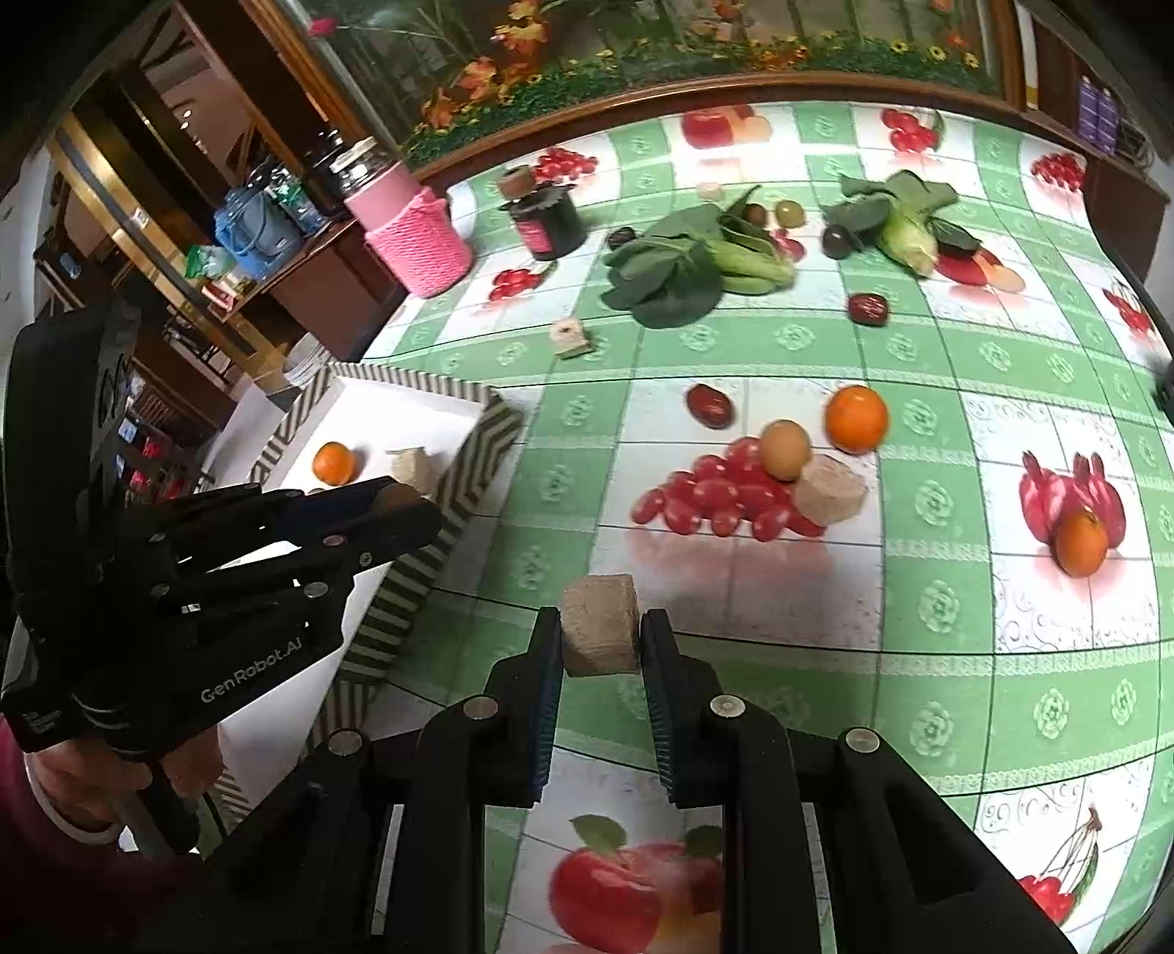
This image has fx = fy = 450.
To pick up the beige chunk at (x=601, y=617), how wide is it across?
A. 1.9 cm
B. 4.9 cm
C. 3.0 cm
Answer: A
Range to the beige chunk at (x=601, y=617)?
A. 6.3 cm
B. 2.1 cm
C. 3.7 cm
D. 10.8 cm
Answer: D
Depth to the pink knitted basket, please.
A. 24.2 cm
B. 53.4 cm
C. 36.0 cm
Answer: C
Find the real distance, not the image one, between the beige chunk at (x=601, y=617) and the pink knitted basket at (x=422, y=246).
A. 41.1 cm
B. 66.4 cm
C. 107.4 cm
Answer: A
